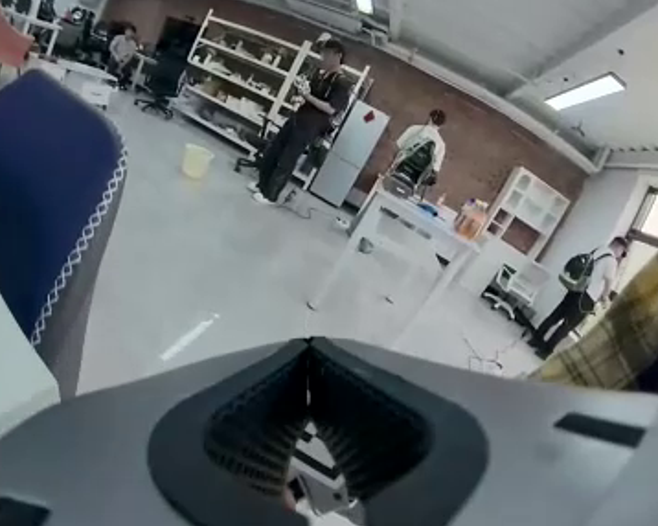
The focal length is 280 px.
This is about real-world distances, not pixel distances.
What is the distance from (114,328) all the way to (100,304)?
120 mm

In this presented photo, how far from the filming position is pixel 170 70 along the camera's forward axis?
10.260 ft

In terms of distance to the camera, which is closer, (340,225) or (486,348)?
(486,348)

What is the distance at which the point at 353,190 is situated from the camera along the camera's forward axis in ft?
13.656

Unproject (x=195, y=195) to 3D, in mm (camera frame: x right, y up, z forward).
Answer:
(-1043, 501, 1954)

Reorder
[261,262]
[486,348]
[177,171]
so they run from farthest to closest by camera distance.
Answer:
[486,348] > [177,171] > [261,262]

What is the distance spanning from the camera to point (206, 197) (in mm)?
2025

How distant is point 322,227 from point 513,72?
3.099m

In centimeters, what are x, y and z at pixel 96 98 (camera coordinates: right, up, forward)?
(-266.5, 177.8, 212.8)

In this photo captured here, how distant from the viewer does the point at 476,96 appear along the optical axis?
11.066 ft

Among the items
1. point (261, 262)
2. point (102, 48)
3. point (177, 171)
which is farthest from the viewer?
point (102, 48)

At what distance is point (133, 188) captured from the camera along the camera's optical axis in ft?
5.017

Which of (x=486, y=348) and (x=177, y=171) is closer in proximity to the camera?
(x=177, y=171)

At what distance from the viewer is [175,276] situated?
1.195 meters

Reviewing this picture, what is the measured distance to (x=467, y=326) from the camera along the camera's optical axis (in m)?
2.642

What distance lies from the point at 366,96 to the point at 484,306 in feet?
11.310

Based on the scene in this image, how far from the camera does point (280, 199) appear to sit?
2861 mm

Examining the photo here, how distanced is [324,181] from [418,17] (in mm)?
2601

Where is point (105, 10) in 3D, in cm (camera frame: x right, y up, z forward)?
(-423.8, 463.5, 281.3)

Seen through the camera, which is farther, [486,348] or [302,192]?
[302,192]

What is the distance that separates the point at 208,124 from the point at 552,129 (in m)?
5.355

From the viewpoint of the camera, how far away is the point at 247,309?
1307 mm

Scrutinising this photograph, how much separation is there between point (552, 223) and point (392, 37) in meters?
3.766
